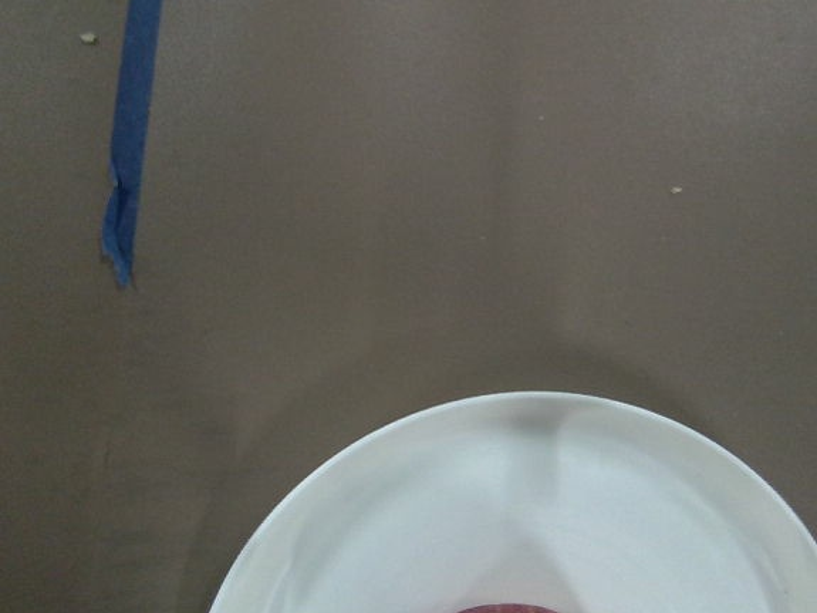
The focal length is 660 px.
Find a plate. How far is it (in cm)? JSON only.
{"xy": [355, 546], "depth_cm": 18.9}
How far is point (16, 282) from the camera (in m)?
0.191
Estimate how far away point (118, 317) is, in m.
0.192
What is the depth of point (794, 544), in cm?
18.1
